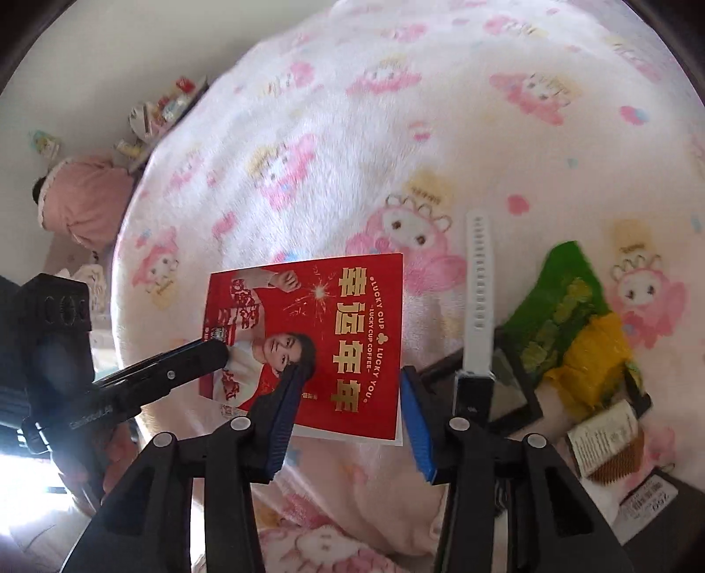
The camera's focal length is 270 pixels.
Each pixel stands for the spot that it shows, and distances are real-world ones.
The distance from point (272, 463) to point (290, 170) is 24.0 centimeters.
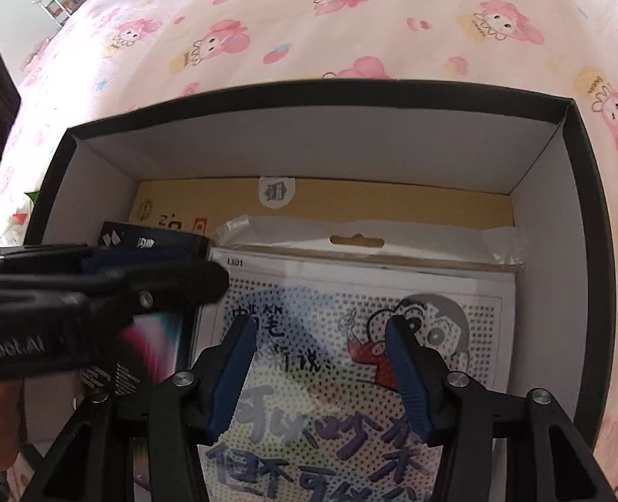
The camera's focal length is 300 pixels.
The distance from point (541, 111) to point (99, 304) is 18.0 centimeters.
